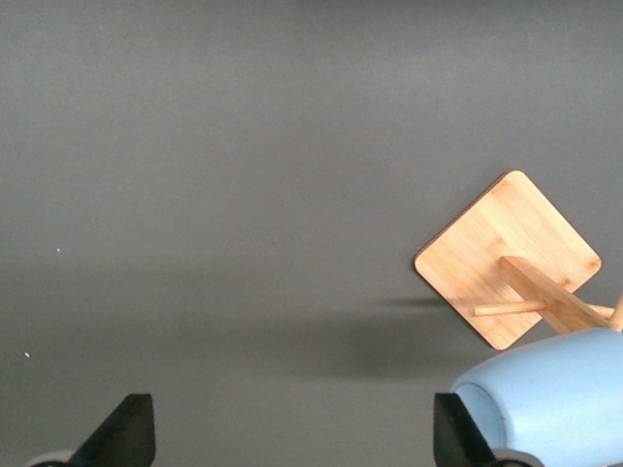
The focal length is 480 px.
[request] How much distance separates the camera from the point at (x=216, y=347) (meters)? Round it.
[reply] roughly 0.60 meters
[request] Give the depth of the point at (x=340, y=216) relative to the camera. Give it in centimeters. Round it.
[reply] roughly 55 centimeters
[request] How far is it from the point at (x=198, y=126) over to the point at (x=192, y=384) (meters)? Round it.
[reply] roughly 0.32 meters
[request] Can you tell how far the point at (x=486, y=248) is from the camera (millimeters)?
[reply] roughly 542 millimeters
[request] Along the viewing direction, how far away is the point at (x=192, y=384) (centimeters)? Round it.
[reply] roughly 61 centimeters
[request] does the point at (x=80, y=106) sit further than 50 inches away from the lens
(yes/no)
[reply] no
